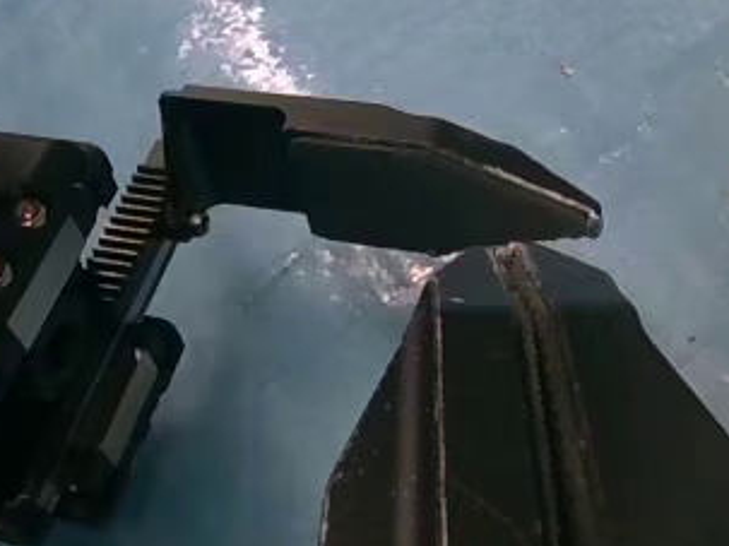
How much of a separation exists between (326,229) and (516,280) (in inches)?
3.33

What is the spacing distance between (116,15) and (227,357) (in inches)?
6.00

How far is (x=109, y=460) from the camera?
6.05 inches

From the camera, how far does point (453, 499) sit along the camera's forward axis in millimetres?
65

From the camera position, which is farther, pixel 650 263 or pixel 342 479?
pixel 650 263

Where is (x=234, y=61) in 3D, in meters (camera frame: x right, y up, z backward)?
(-0.036, 0.059, -0.262)

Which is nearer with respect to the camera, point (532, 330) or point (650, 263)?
point (532, 330)

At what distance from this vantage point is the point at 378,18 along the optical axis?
0.25 m

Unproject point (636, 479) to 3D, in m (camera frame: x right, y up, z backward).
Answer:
(0.018, -0.014, -0.065)

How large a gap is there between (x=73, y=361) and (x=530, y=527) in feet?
0.34

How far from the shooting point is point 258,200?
0.562 ft

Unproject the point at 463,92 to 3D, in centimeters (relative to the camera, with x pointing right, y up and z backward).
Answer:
(2.3, 4.2, -21.7)

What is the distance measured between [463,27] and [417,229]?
89 mm

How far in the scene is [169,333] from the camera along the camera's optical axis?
172 mm

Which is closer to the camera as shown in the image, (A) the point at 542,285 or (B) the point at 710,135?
(A) the point at 542,285

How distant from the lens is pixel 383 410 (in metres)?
0.08

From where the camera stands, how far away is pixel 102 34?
30.0 centimetres

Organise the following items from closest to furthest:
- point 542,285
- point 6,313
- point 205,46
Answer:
point 542,285
point 6,313
point 205,46

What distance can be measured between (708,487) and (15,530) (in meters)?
0.11

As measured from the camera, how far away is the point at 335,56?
24.4 cm

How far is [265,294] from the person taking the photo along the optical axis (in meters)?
0.20

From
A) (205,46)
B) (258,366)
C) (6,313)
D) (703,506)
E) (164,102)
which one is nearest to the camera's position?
(703,506)

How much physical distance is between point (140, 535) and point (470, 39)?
0.432ft
